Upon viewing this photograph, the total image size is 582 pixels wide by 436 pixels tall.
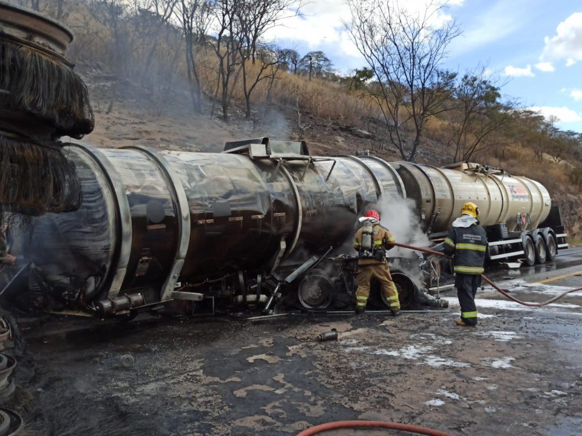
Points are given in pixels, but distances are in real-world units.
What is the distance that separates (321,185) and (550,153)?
44.7 m

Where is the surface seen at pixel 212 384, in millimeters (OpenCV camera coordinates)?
(-710, 1520, 4885)

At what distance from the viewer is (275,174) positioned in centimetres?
802

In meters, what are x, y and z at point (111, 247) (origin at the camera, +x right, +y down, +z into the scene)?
(-2.00, 0.33, 6.06)

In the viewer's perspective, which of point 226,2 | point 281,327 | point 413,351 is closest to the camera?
point 413,351

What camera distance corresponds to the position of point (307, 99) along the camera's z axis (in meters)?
26.4

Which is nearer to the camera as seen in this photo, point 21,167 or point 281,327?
point 21,167

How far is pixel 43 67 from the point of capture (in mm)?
2491

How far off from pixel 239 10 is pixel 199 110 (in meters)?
4.28

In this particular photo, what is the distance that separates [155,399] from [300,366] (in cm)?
151

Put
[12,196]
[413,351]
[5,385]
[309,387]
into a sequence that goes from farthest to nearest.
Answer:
1. [413,351]
2. [309,387]
3. [5,385]
4. [12,196]

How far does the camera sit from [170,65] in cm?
2230

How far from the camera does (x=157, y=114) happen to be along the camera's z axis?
1837 cm

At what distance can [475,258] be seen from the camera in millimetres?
7507

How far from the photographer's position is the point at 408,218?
1079cm

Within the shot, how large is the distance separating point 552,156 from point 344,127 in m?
29.0

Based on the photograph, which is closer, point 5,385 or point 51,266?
point 5,385

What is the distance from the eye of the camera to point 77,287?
20.7 feet

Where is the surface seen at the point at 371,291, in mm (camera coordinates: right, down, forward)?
(1290, 1190, 8478)

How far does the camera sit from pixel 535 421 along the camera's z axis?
399 centimetres

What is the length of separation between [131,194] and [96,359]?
1.86 m

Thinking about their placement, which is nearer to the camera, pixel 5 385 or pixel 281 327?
pixel 5 385

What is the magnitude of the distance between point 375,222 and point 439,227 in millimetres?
4211
